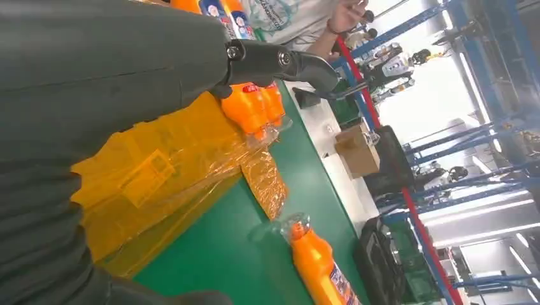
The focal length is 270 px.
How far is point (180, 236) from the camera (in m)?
0.322
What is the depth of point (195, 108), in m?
0.429
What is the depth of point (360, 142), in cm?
114.1
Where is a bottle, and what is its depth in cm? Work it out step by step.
Location: (326, 283)
Endpoints: (300, 273), (332, 256)
Size in pixels = sqrt((332 - 300)^2 + (273 - 256)^2) = 36 px
Real size: about 6.6 cm
Depth = focal length * real size / size in pixels = 270 * 6.6 / 36 = 49.5 cm
